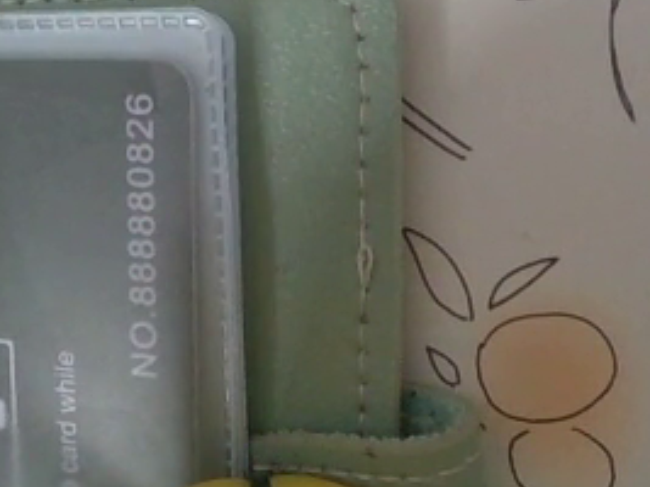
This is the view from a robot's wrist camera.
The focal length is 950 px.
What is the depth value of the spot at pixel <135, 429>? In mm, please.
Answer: ~93 millimeters
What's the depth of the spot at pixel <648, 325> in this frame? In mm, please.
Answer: ~90 millimeters
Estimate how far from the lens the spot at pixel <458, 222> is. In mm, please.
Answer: ~92 millimeters
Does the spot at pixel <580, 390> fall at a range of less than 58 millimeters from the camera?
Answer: nope
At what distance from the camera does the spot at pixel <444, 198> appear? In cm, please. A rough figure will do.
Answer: ~9 centimeters
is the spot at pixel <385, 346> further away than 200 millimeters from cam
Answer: nope
